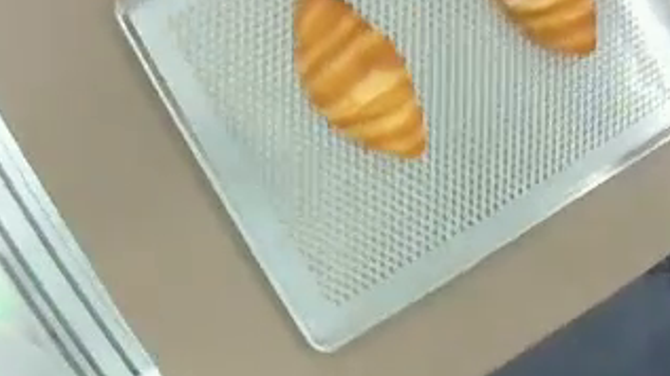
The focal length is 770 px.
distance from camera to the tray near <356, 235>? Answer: 58.3 centimetres
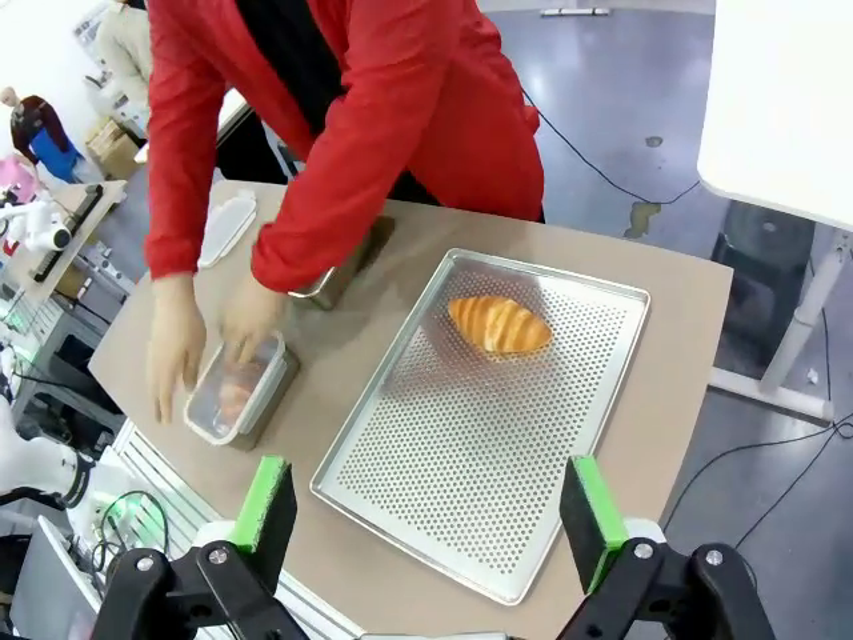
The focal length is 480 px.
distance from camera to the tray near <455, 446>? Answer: 56.9 centimetres
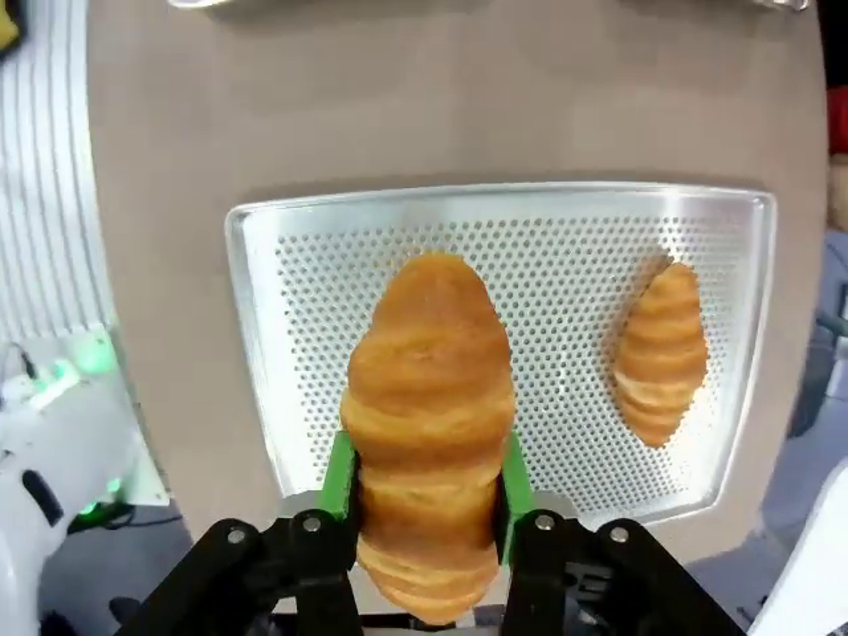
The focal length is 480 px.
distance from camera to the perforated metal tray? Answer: 31.7 centimetres
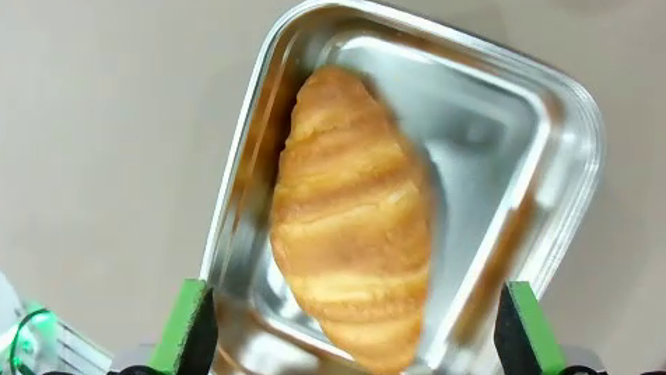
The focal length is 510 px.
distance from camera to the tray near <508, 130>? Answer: 21.6 centimetres
